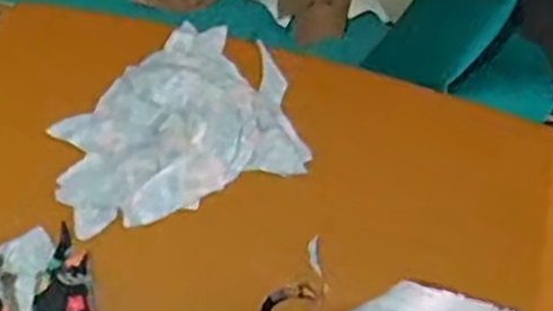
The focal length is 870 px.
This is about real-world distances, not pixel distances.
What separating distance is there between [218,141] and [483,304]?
0.219 metres

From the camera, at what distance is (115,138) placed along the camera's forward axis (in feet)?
2.131

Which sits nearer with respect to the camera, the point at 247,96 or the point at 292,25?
the point at 247,96

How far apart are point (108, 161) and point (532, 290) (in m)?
0.336

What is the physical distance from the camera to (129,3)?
81.9 centimetres

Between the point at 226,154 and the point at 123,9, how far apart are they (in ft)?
0.828

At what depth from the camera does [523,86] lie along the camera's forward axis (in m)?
0.739

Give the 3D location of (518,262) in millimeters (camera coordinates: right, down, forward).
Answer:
(187, 83, 670)

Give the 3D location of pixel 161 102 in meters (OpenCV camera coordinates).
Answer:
(-0.086, -0.040, 0.661)

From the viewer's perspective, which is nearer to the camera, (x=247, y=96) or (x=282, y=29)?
(x=247, y=96)

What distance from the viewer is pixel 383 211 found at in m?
0.677

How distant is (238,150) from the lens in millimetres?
636

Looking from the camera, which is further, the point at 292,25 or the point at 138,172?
the point at 292,25

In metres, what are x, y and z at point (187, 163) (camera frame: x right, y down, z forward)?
(-0.064, 0.006, 0.632)

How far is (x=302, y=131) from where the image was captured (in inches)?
26.21

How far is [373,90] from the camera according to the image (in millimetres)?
659

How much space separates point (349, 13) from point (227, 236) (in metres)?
0.244

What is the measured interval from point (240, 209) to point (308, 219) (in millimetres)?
54

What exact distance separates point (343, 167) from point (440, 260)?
0.106m

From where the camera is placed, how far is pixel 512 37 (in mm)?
739

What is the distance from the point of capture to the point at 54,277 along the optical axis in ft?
2.002
